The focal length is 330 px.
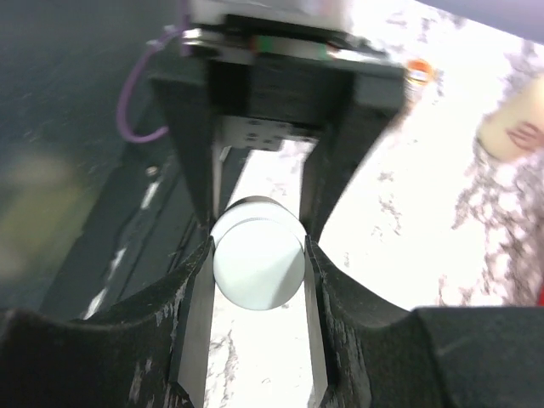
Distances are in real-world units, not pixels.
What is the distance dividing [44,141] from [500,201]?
0.634m

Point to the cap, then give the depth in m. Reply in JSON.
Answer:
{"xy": [257, 263], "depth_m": 0.138}

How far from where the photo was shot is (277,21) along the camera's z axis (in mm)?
120

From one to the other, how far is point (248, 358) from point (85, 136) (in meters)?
0.363

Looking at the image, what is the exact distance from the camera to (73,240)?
0.417m

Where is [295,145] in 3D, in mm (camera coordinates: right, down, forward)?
(29, -84, 467)

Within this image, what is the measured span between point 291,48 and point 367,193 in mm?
355

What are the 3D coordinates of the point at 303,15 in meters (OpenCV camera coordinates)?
(0.010, -0.067, 0.117)

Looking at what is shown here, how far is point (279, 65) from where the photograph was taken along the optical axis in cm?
12.5

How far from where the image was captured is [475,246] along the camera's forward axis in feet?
1.458

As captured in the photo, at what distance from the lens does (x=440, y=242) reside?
0.443m

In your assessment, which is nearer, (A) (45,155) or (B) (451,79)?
(A) (45,155)

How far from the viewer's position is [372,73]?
0.410 ft

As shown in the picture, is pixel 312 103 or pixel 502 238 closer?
pixel 312 103

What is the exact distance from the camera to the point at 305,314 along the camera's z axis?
0.235ft

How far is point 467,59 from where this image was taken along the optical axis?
522mm

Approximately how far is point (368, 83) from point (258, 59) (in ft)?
0.139

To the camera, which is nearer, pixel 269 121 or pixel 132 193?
pixel 269 121
